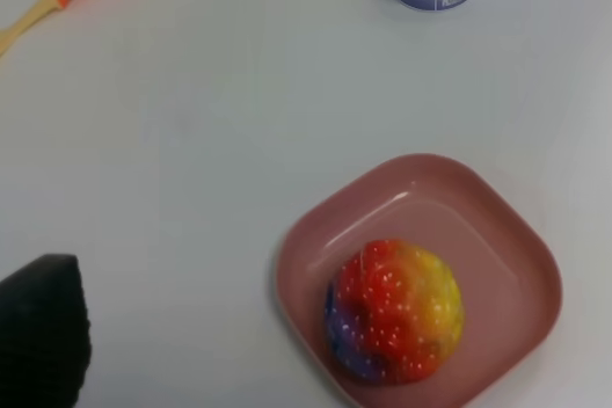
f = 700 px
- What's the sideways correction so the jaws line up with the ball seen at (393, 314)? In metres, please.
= right by 0.011
